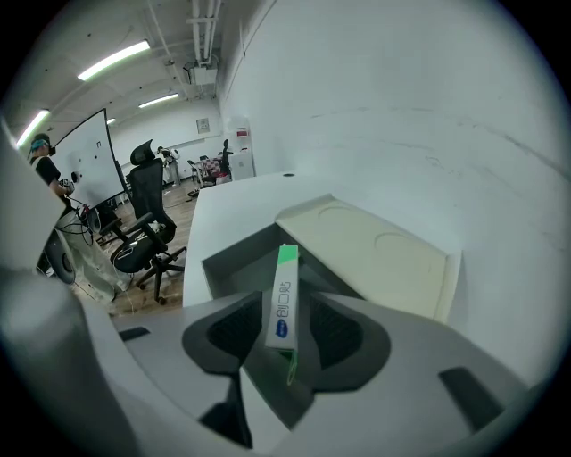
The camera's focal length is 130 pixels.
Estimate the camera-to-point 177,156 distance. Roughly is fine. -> about 337 cm
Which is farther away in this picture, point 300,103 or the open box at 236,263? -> point 300,103
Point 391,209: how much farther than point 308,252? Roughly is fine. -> about 21 cm
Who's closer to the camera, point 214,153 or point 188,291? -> point 188,291
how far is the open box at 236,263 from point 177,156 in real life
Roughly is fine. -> about 523 cm
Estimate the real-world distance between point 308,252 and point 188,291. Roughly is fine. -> about 20 cm
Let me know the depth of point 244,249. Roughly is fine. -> about 19 cm
